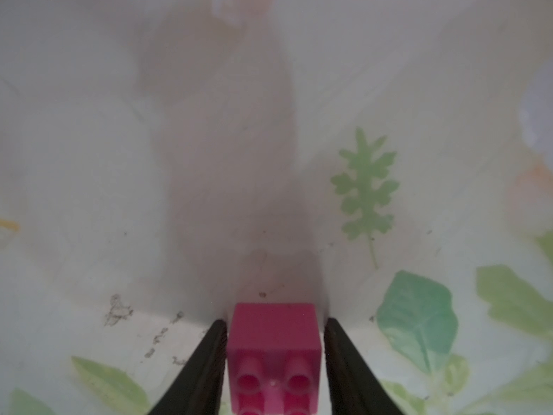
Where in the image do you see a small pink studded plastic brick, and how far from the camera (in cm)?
(274, 335), 8.5 cm

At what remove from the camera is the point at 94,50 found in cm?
6.7

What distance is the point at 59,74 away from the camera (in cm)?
6.9

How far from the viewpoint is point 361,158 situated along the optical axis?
0.253 ft

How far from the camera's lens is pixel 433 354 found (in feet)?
0.35

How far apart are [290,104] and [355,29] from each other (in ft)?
0.08

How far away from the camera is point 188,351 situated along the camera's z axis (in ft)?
0.35

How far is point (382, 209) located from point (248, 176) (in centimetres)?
4.8

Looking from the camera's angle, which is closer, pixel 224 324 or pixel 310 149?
pixel 310 149

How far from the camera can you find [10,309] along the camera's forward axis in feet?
0.33

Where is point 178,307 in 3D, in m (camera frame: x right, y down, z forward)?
(-0.040, 0.038, 0.099)

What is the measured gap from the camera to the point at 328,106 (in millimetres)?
72

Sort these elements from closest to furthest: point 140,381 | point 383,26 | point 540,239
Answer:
1. point 383,26
2. point 540,239
3. point 140,381

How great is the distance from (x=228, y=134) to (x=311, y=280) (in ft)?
0.19

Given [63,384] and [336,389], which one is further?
[63,384]

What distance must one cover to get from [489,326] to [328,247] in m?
0.08

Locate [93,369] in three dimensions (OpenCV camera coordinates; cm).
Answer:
(-8.4, 6.9, 11.0)

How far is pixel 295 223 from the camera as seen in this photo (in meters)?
0.09
